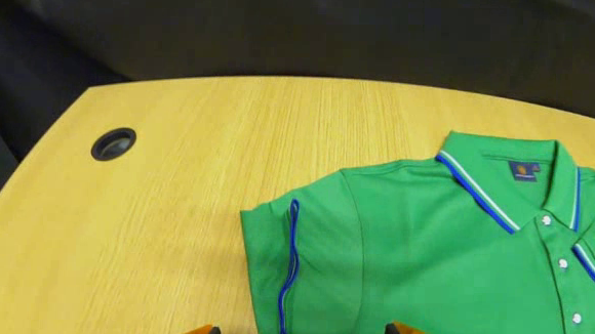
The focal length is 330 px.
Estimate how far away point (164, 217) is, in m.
0.241
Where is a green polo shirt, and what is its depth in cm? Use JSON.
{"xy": [480, 244], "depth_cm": 21.9}
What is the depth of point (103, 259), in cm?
21.4
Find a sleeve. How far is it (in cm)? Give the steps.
Position in the image: (303, 239)
Opposite edges: (251, 299), (361, 285)
Span in the image = sqrt((361 - 251)^2 + (299 - 285)^2) = 111 px
Real span ≈ 7.0 cm
Depth = focal length * real span / span in the image = 330 * 7.0 / 111 = 20.8 cm
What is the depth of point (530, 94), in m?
0.342
